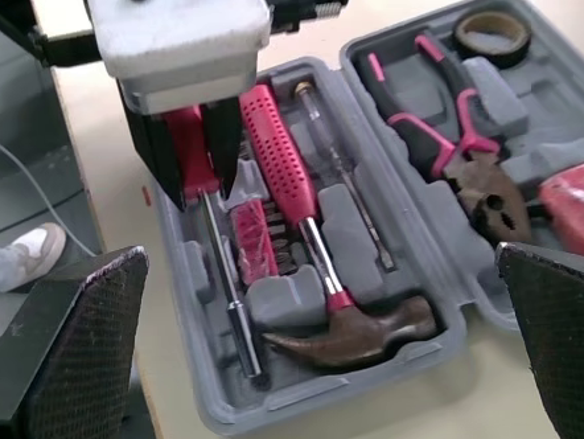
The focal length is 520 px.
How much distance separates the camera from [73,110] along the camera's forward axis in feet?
1.141

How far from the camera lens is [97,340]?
0.075 m

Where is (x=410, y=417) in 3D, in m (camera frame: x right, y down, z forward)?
(0.052, 0.087, 0.227)

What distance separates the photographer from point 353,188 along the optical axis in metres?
0.262

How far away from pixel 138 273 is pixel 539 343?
74mm

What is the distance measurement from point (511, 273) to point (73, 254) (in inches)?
42.98

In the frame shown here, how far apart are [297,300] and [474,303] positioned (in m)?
0.076

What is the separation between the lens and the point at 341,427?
0.229 m

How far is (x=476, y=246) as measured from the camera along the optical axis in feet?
0.764

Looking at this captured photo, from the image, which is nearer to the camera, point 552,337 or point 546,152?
point 552,337

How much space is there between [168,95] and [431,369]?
16.6 centimetres

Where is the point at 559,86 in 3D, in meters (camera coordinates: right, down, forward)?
(0.144, -0.072, 0.280)

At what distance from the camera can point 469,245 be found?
233 millimetres

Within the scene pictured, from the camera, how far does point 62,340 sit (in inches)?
2.52

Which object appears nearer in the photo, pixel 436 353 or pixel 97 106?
pixel 436 353

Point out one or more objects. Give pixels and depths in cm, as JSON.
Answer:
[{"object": "hammer", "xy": [349, 328], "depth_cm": 22.3}, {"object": "pink-handled pliers", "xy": [449, 148], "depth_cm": 25.8}, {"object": "tape roll", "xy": [486, 35], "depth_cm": 31.0}]

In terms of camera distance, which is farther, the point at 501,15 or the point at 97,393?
the point at 501,15

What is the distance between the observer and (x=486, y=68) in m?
0.289
